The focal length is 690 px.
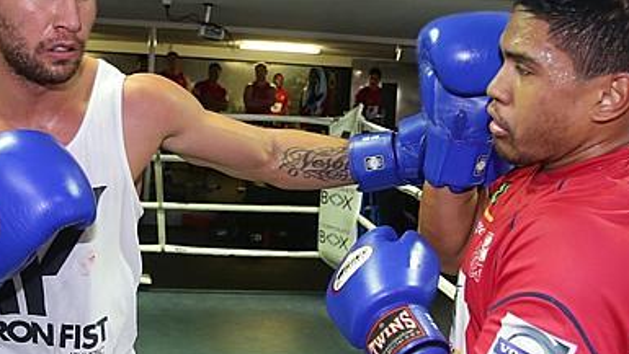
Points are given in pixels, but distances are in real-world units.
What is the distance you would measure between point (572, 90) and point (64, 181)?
0.73m

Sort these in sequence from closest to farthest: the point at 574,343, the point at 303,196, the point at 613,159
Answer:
the point at 574,343
the point at 613,159
the point at 303,196

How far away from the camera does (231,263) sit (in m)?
5.44

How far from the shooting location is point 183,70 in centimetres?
947

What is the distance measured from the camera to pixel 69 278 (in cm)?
120

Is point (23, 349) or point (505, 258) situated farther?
point (23, 349)

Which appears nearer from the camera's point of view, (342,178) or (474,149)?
(474,149)

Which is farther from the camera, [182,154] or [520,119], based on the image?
[182,154]

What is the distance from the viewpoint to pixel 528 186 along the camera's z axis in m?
0.95

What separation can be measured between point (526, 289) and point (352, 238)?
2993 millimetres

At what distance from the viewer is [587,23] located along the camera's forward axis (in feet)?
2.70

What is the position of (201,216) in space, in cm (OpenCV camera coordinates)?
(-119, 41, 727)

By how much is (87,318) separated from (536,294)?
80 centimetres

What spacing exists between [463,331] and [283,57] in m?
9.17

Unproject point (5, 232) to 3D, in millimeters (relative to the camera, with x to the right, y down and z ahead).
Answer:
(-450, 81, 997)

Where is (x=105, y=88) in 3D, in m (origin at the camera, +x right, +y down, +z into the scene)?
(-0.39, -0.17, 1.29)

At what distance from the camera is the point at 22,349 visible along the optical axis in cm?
119

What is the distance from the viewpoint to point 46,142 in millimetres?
1080

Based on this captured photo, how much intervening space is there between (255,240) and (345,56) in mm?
4906

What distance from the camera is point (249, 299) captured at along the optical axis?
14.0ft

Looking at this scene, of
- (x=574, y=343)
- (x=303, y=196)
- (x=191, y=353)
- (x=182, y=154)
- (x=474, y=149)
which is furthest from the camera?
(x=303, y=196)

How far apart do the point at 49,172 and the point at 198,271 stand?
13.2 ft

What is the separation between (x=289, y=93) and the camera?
10075 millimetres
